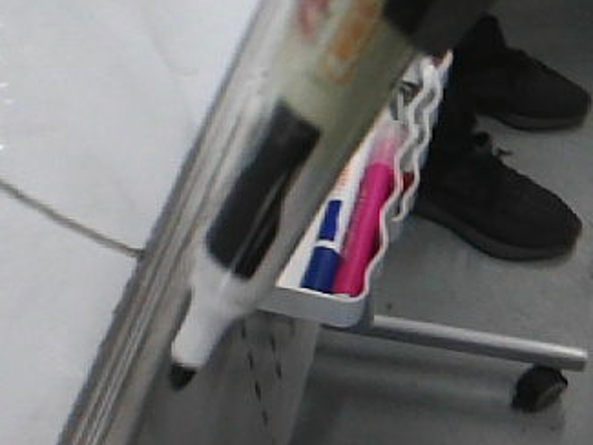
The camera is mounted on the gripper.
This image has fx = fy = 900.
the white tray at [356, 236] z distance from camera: 476 mm
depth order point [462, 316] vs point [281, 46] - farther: point [462, 316]
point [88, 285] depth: 269 mm
